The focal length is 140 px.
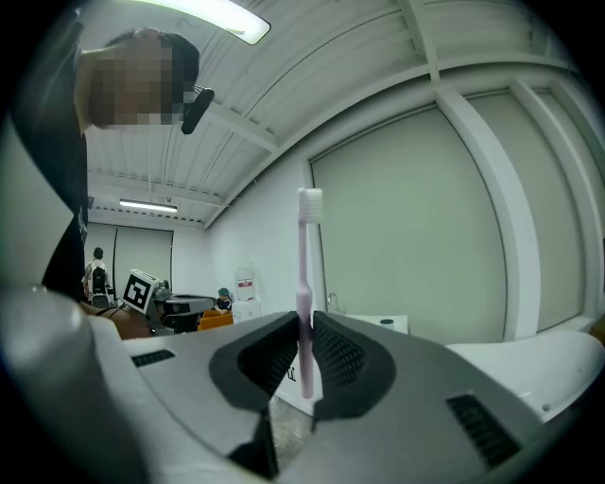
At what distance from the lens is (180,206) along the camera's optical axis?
281.8 cm

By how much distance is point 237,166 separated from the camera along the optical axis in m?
2.030

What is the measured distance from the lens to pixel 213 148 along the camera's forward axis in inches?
61.69

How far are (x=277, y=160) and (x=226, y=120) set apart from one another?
909 millimetres

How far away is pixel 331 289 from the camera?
4.445 ft

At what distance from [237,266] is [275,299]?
1.143 metres

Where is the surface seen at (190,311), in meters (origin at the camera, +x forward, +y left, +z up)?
(0.245, 0.249, -0.154)

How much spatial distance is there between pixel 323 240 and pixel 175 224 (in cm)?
449.9

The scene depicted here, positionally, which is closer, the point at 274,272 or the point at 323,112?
the point at 323,112

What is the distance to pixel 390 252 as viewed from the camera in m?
1.038

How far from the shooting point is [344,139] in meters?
1.366

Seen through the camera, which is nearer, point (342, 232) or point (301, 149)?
point (342, 232)

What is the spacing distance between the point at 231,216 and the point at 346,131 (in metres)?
2.587

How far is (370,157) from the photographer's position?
120.4 centimetres

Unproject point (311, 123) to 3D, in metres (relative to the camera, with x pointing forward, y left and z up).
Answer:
(1.270, -0.074, 1.258)

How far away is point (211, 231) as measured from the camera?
3.856 metres

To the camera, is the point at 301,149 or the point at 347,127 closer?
the point at 347,127

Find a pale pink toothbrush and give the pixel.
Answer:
[303, 304]
